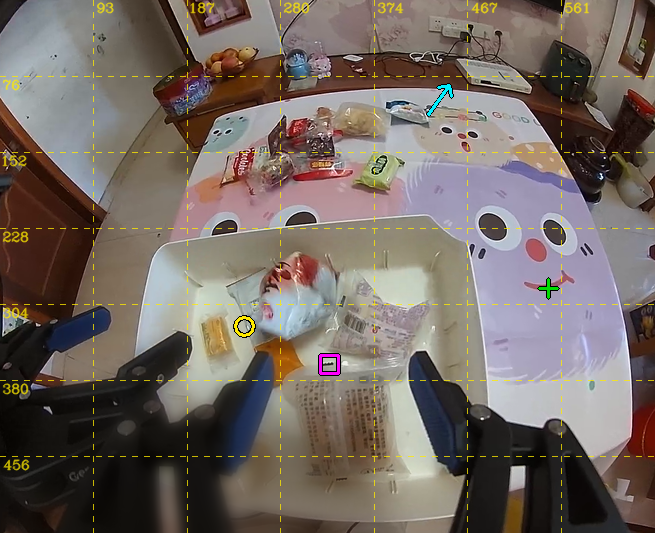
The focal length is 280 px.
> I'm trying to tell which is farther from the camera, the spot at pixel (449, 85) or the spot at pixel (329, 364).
spot at pixel (449, 85)
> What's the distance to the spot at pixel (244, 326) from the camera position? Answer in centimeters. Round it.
31
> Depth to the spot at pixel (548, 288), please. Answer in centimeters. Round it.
26
